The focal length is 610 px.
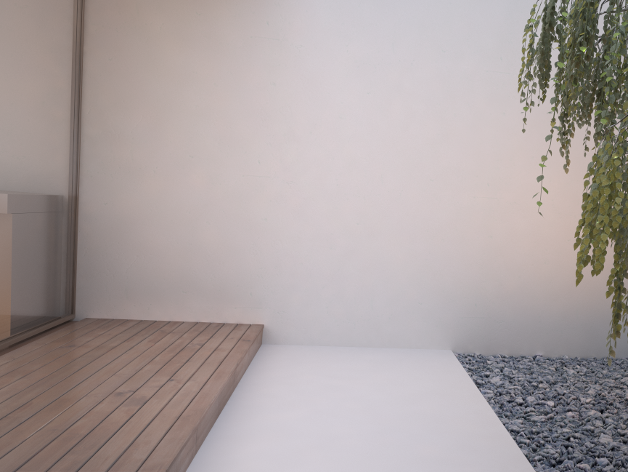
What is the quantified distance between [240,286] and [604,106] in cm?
279

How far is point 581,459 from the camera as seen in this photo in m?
2.43

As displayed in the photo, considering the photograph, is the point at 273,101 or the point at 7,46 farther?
the point at 273,101

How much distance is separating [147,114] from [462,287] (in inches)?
91.7

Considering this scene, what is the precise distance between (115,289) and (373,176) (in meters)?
1.78

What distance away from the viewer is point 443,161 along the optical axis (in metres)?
4.27

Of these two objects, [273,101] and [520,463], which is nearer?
[520,463]

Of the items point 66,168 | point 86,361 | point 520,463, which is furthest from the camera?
point 66,168

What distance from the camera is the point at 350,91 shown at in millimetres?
4281

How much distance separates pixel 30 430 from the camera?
7.99 feet

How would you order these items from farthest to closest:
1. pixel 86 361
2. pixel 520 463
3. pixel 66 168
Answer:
pixel 66 168
pixel 86 361
pixel 520 463

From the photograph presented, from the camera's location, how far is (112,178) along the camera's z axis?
4390 millimetres

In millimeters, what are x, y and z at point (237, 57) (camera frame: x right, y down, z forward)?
(-474, -1126, 4307)

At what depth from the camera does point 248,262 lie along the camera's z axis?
4375 millimetres

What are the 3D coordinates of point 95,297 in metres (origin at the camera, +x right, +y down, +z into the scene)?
(-1.32, 0.40, 4.44)

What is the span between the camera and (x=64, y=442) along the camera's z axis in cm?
232

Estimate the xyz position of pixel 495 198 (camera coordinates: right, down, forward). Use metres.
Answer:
(1.26, -0.28, 4.27)

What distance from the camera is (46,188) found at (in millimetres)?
3997

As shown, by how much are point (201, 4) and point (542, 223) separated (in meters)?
2.66

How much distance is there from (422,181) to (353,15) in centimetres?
117

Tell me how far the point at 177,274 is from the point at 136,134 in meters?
0.91

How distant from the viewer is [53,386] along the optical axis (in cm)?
296

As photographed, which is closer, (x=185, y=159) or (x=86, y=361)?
(x=86, y=361)
